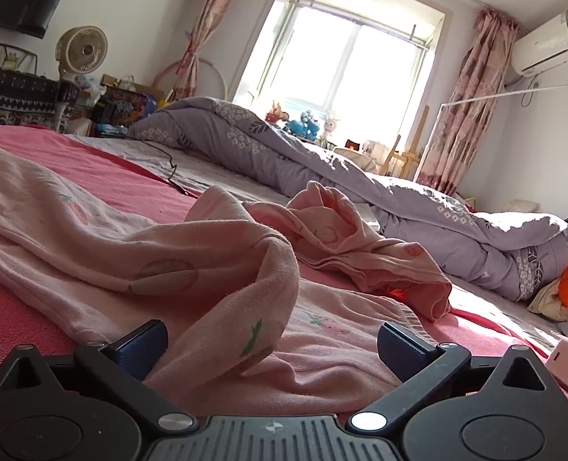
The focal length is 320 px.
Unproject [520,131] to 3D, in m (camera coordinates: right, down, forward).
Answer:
(1.804, -0.777, 1.964)

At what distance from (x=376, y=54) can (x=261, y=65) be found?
1171mm

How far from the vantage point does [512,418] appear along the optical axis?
46mm

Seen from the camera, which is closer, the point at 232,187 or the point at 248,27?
the point at 232,187

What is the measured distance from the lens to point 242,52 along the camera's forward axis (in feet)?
8.133

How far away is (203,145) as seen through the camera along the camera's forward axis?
1133 mm

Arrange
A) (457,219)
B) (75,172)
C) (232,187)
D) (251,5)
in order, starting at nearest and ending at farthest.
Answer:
(75,172) < (232,187) < (457,219) < (251,5)

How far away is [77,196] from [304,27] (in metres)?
3.495

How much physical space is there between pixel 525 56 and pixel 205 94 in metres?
2.662

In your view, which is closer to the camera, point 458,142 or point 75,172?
point 75,172

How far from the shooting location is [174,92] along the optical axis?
2.459m

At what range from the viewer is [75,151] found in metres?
0.536

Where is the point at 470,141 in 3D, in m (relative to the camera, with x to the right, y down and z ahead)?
(1.400, -0.683, 2.135)

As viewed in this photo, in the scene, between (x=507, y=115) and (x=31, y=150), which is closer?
(x=31, y=150)

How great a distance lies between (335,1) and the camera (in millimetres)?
2761

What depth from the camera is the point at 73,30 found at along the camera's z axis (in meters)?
1.131

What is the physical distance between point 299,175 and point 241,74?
1.883m

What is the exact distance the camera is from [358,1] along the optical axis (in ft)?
8.607

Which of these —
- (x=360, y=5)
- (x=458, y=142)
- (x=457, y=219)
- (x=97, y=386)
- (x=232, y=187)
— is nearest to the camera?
(x=97, y=386)

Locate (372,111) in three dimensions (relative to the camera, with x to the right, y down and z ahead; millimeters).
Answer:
(880, -1180, 3047)

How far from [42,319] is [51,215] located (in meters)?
0.107

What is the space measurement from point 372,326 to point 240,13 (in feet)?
9.608

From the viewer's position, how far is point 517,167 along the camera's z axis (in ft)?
6.282
